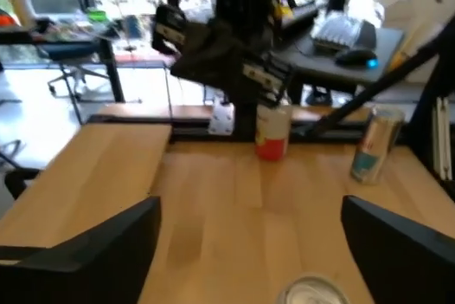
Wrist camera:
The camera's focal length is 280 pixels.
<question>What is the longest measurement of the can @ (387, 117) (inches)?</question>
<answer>Around 5.5 in, longest side.</answer>
